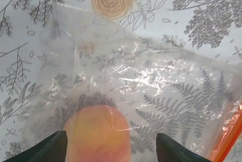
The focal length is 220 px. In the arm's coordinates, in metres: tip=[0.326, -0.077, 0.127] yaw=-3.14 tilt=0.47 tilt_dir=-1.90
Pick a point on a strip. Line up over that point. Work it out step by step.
Strip: pixel (239, 120)
Where the gripper would land: (95, 84)
Offset right in the image: about 0.180 m
Offset up in the image: about -0.051 m
Image right, in the arm's axes = (cos(yaw), sin(yaw)) = (cos(-3.14), sin(-3.14)) = (-1.000, -0.002)
Image up, in the arm's axes = (-sin(yaw), cos(yaw)) = (0.002, -1.000)
Move = offset right * image right + offset up * image up = 0.180 * (-1.000, -0.002) + (-0.051) * (0.002, -1.000) = (-0.180, 0.051) m
Target = tip + move = (0.326, -0.077) + (-0.180, 0.051) = (0.146, -0.026) m
Distance to move = sqrt((-0.180)^2 + 0.051^2) = 0.187 m
Lined up already (within 0.02 m)? 0.187 >= 0.02, so no
